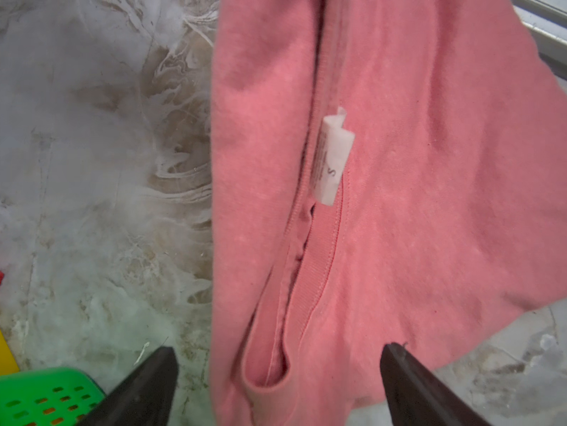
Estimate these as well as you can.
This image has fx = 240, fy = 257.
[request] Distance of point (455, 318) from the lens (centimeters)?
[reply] 13.4 cm
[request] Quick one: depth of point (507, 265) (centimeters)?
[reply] 13.4 cm
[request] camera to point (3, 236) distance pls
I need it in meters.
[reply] 0.201 m
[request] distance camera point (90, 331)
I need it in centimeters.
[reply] 17.3 cm
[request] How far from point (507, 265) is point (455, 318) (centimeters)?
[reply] 4.0 cm
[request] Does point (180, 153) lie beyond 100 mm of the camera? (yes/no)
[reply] yes
